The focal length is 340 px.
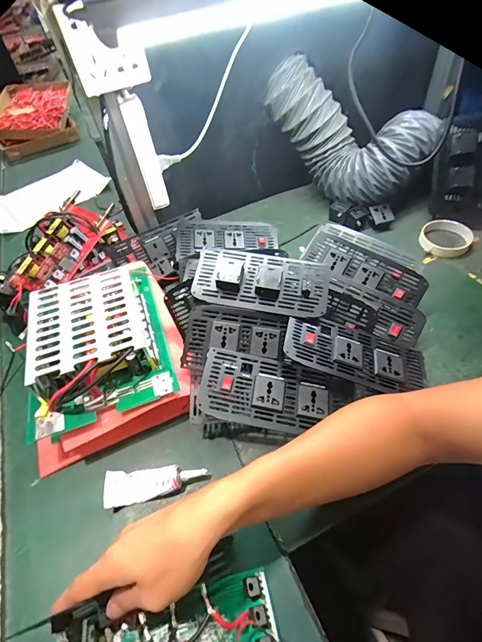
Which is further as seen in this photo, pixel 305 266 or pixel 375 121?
pixel 375 121

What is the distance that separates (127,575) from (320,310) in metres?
0.354

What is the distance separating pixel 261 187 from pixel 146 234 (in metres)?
0.284

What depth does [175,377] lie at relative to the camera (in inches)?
17.24

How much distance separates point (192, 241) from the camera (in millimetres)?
626

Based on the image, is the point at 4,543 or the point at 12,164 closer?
the point at 4,543

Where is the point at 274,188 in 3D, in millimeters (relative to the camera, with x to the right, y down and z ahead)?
(74, -295, 755)

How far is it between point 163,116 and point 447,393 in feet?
1.948

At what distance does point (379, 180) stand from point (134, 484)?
2.038 feet

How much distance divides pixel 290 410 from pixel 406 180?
47.4 centimetres

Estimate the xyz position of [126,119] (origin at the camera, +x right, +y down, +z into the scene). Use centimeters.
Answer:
(-16.9, -29.8, 50.3)

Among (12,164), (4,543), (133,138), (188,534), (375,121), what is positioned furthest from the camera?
(12,164)

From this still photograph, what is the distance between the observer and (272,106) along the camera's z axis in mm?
617

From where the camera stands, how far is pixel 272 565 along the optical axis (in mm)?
356

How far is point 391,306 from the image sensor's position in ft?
1.646

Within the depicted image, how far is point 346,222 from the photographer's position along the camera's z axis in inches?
26.03

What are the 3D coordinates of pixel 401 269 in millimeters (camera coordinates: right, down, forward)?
(251, -81, 533)

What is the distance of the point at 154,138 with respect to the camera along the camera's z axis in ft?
1.971

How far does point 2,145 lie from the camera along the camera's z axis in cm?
103.9

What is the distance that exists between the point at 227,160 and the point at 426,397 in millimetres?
569

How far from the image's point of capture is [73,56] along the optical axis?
398 mm

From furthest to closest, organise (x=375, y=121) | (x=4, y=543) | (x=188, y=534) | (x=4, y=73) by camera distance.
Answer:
(x=4, y=73) > (x=375, y=121) > (x=4, y=543) > (x=188, y=534)
